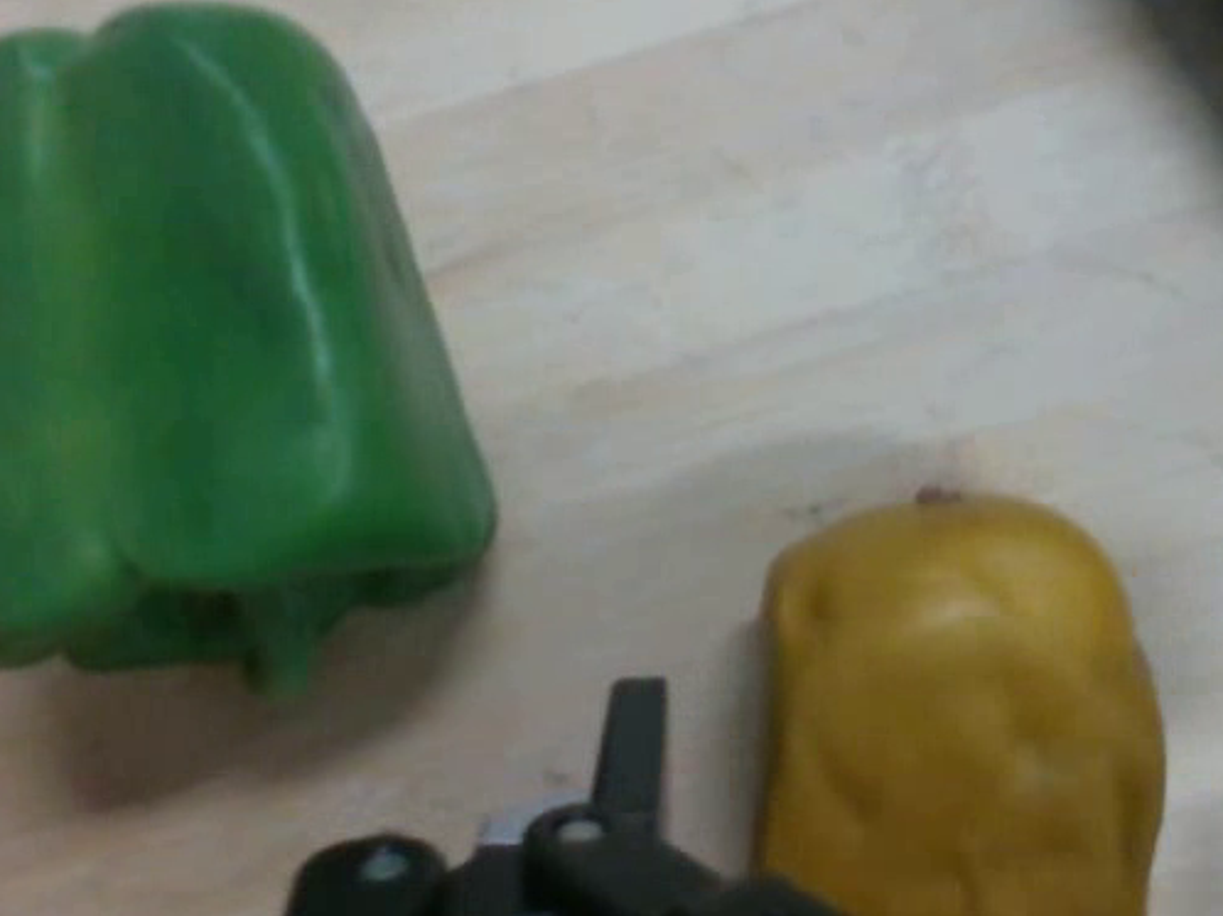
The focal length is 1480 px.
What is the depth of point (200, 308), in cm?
17.6
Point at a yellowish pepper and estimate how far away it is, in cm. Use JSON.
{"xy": [966, 777], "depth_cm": 17.5}
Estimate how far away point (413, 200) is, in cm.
23.2
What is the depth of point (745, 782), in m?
0.23
